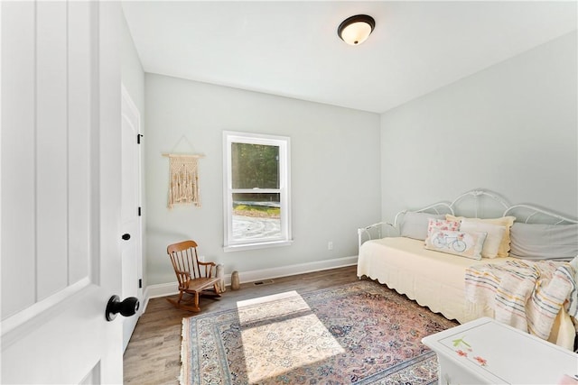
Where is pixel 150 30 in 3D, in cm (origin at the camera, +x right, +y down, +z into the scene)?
(-126, -148, 216)

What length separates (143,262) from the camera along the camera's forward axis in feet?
8.64

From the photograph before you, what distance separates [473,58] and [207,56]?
116 inches

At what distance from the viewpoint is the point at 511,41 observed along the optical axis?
2.38 metres

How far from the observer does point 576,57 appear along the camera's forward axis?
224cm

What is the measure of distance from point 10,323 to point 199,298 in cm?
274

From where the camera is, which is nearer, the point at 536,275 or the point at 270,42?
the point at 536,275

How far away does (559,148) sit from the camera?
2.36 meters

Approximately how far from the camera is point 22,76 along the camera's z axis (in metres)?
0.38

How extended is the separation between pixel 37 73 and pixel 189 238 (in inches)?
111

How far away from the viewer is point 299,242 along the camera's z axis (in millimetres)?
3660

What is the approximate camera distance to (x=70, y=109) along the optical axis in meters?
0.50

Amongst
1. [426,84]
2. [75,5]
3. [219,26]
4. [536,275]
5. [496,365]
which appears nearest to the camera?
[75,5]

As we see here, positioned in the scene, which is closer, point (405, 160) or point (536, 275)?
point (536, 275)

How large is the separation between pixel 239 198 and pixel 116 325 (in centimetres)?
273

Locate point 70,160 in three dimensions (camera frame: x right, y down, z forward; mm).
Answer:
(-463, -67, 502)

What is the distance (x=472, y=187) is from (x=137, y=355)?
398cm

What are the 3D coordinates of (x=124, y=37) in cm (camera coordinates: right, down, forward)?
(-138, -130, 198)

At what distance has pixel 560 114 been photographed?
2357 millimetres

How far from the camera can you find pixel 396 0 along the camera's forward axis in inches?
73.2

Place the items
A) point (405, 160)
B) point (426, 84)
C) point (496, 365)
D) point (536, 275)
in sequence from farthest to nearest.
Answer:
point (405, 160) → point (426, 84) → point (536, 275) → point (496, 365)

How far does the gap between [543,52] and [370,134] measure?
223 centimetres

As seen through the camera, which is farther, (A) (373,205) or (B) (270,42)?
(A) (373,205)
